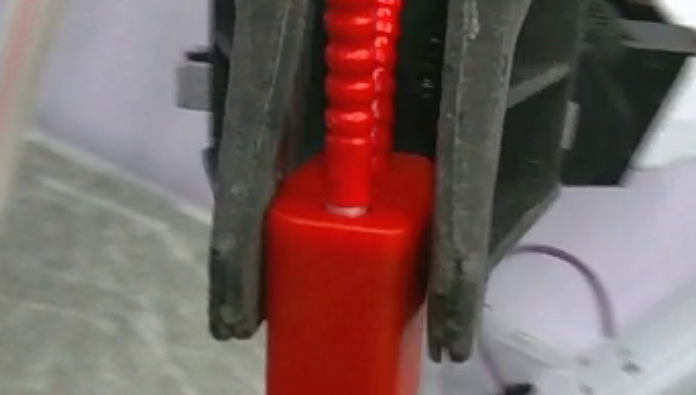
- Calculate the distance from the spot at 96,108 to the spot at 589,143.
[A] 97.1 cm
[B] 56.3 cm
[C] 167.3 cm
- B
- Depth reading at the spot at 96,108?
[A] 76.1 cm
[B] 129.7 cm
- A
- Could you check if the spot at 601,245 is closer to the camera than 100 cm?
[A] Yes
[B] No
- A
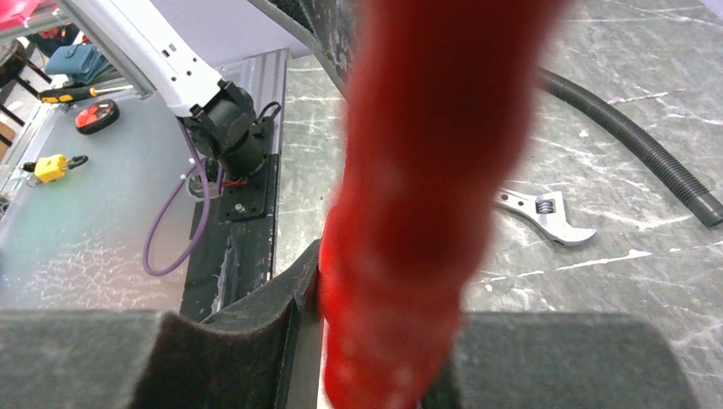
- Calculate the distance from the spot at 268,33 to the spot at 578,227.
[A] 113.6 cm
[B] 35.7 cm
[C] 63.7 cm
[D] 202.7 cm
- C
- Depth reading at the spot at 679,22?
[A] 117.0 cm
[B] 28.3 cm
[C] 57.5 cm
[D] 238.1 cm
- C
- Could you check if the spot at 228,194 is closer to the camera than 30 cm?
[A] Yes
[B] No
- B
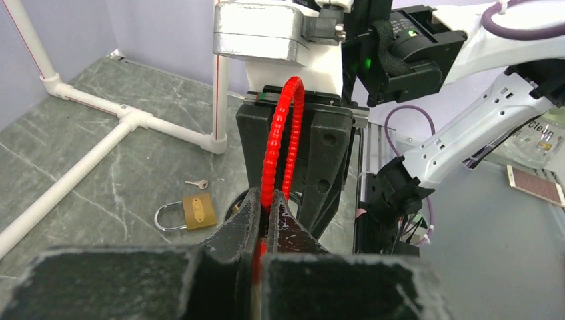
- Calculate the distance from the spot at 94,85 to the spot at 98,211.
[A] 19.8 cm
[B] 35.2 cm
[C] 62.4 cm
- B
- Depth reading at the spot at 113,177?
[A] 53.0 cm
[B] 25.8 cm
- A
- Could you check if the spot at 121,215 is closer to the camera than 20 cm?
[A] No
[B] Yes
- A
